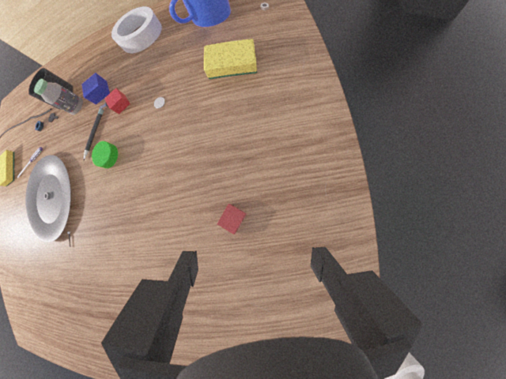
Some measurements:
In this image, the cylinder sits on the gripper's left.
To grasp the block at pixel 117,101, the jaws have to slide left.
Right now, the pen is 43.2 cm from the gripper tips.
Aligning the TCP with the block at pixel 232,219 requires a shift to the left.
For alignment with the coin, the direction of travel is left.
